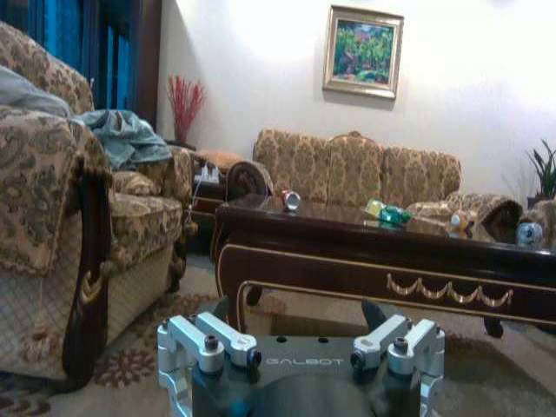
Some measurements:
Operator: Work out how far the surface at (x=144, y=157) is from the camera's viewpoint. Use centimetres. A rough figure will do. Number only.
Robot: 157
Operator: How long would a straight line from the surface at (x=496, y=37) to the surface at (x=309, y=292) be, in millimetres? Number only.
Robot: 3362
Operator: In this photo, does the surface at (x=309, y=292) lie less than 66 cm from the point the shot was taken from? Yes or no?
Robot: no
